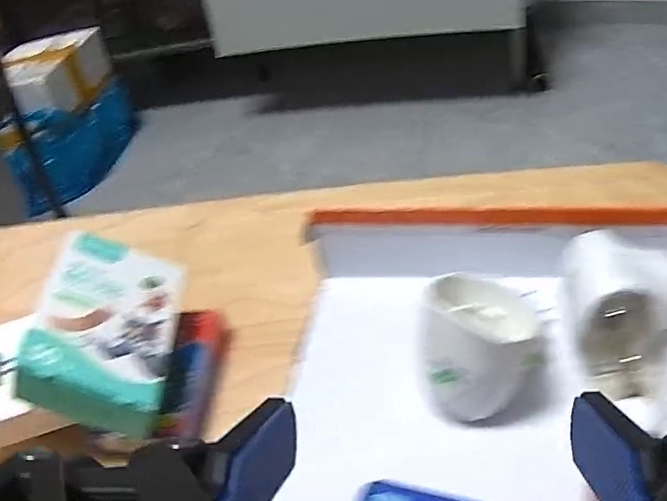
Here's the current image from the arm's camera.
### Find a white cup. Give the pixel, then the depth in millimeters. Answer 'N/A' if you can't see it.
479,358, 269 millimeters

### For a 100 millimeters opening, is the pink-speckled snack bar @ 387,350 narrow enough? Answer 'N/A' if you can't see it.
N/A

